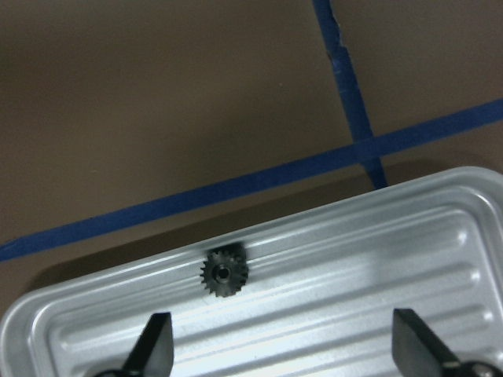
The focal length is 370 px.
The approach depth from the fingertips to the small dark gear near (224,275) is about 1.6 cm.
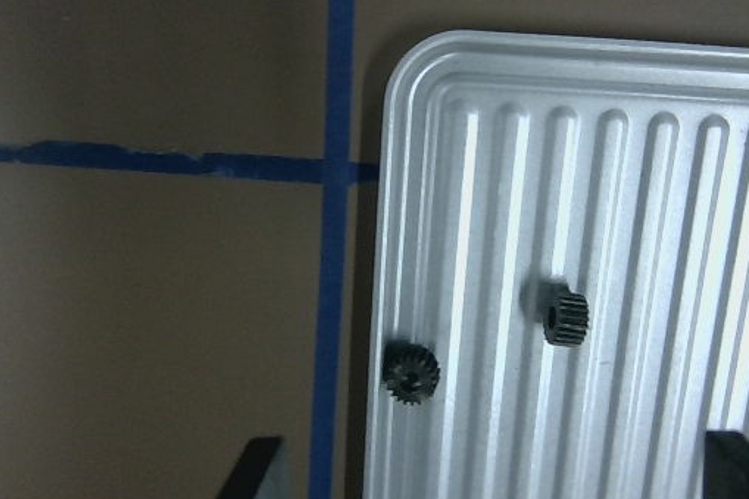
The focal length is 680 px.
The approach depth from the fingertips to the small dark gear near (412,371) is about 11.9 cm.
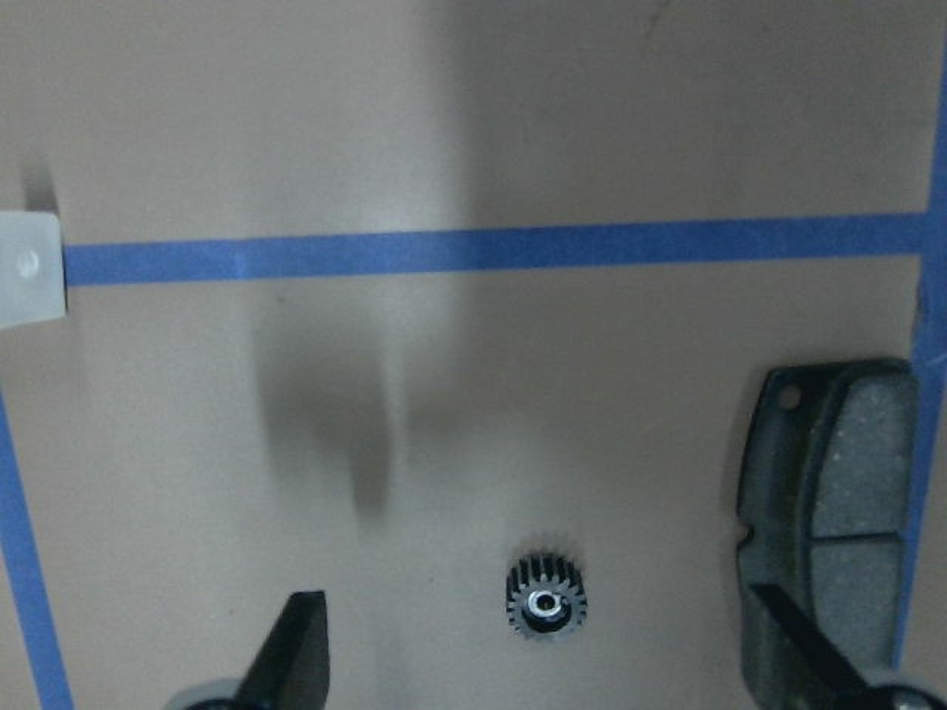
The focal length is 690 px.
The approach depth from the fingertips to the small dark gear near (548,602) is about 2.7 cm.
